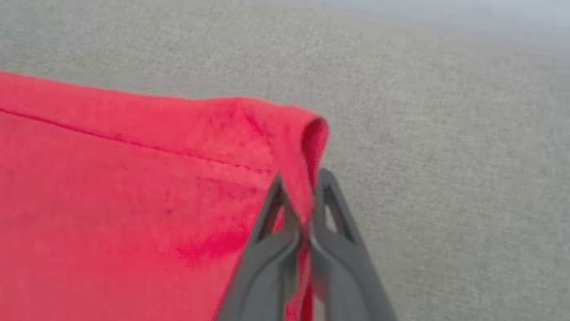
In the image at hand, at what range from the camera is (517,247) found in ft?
0.832

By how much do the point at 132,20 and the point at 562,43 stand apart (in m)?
0.485

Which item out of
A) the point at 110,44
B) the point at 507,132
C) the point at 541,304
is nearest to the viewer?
the point at 541,304

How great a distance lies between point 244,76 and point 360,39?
0.355 feet

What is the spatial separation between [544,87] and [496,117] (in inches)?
2.24

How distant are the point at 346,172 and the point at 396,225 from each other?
0.161ft

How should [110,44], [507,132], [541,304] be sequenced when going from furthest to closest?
[110,44], [507,132], [541,304]

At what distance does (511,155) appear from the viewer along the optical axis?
0.933ft

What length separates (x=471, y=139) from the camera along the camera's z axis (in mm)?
292

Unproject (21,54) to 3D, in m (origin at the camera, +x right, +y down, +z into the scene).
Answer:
(-0.227, -0.091, 0.349)

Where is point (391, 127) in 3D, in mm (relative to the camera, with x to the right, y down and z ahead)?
(80, -25, 299)

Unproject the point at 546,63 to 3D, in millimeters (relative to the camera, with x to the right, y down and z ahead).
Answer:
(224, -83, 333)

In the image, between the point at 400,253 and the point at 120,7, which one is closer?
the point at 400,253

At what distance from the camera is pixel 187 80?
32.6 cm

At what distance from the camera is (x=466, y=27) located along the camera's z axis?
0.495 m

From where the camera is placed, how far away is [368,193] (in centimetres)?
27.4

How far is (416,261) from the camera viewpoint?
0.827ft

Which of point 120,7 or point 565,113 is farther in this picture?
point 120,7

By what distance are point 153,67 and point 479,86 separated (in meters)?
0.266

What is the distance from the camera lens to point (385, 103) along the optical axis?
0.310 meters

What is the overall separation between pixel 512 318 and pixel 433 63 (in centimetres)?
20.1

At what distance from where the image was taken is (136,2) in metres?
0.384

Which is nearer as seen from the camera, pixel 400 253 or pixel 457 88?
pixel 400 253
